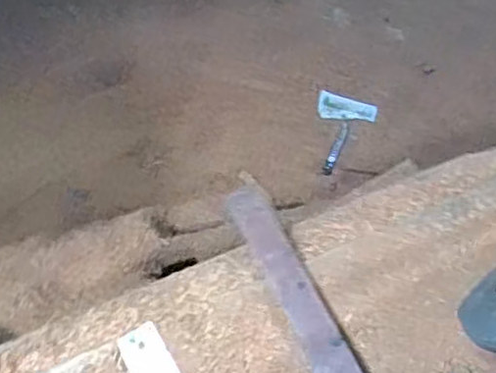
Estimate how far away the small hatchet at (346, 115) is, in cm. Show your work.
Endpoints: (329, 91), (329, 175)
Actual size: about 20.8 cm
Size in pixels = 175 - 91 = 84 px
Focal length: about 660 px
Depth = focal length * actual size / size in pixels = 660 * 20.8 / 84 = 163.4 cm
